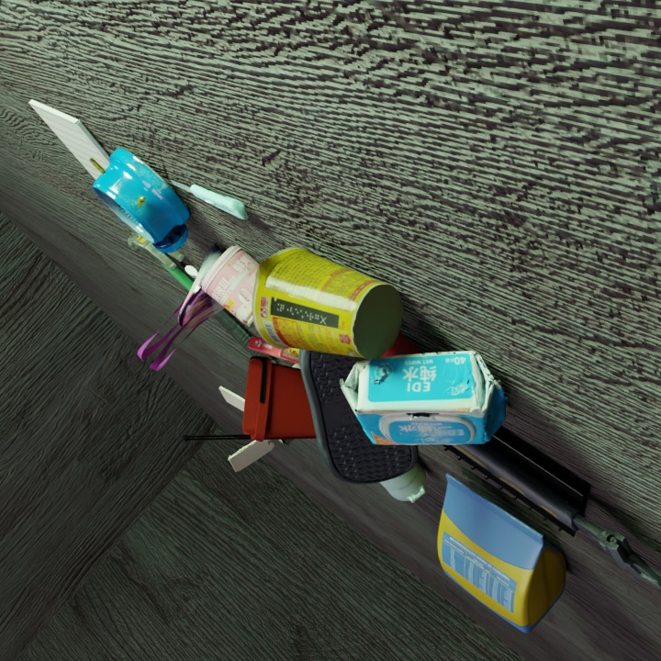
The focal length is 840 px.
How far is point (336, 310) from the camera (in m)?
0.718
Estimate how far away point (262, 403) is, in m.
1.142
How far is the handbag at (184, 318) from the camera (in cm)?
108.1
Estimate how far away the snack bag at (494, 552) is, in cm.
113.9
